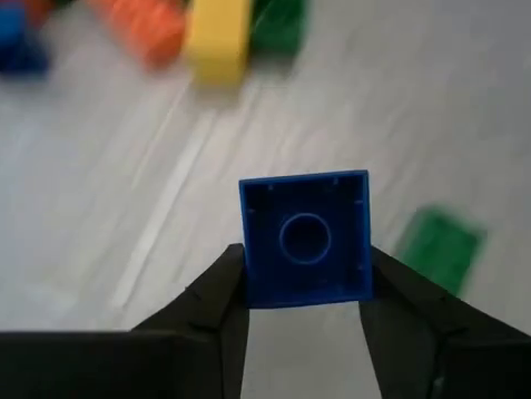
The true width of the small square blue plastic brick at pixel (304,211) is 29 millimetres.
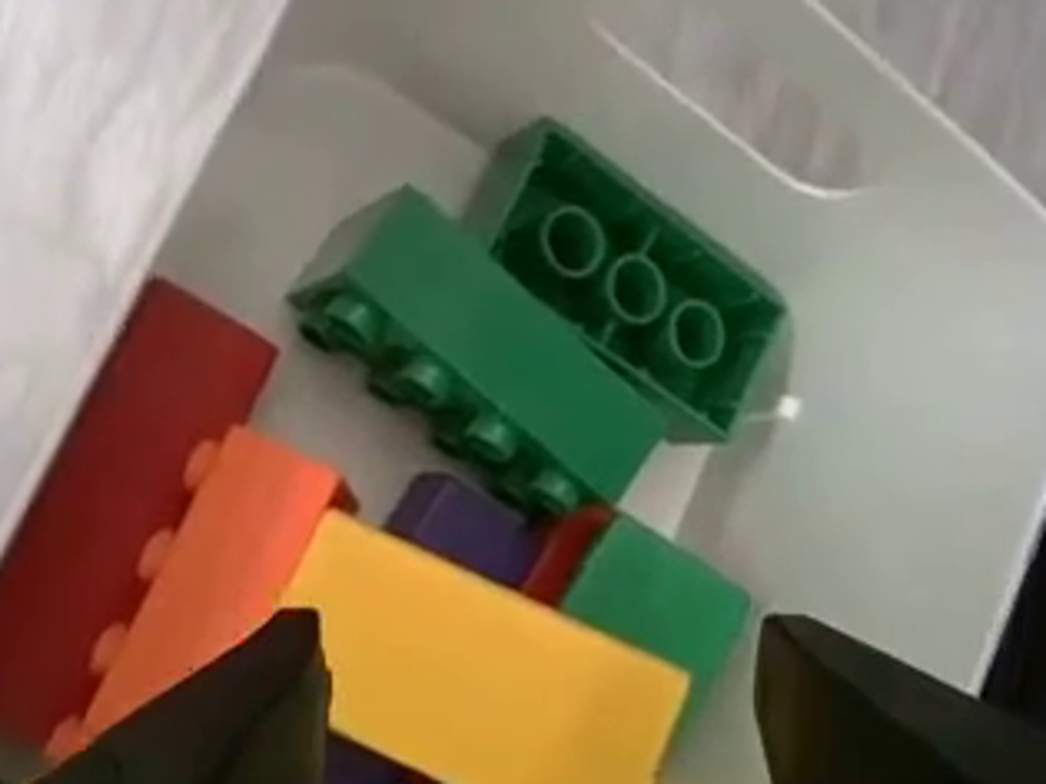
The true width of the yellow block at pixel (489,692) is 30 millimetres.
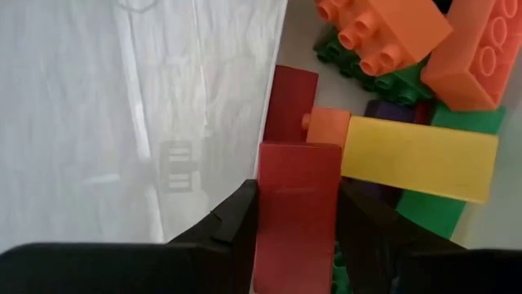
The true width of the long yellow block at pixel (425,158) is 28 millimetres.
